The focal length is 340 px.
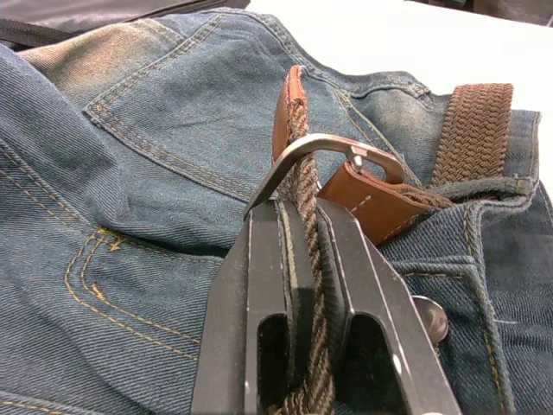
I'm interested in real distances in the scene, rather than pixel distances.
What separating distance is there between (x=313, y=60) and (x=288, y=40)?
0.85 inches

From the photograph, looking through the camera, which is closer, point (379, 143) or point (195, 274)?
point (195, 274)

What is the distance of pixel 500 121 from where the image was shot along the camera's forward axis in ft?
0.48

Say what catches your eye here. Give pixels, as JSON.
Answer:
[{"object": "silver buckle", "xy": [333, 151]}]

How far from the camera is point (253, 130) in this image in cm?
18.6

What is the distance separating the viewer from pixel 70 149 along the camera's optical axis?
134mm

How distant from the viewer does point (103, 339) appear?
3.69 inches

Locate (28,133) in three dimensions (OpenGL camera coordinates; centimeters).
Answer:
(-9.4, 2.8, -12.8)

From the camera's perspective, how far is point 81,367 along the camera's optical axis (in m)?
0.09

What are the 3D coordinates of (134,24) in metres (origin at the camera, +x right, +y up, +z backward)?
(-0.080, 0.102, -0.189)

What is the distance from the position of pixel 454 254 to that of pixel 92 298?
107 millimetres

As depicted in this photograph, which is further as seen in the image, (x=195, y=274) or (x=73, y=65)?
(x=73, y=65)

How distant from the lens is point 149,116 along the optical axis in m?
0.17

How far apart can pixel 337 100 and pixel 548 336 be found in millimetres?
156

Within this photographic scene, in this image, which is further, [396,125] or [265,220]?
[396,125]

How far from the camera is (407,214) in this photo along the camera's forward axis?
9.0cm

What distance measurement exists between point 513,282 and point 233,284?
0.316 feet

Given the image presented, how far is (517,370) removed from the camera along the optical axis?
0.09m
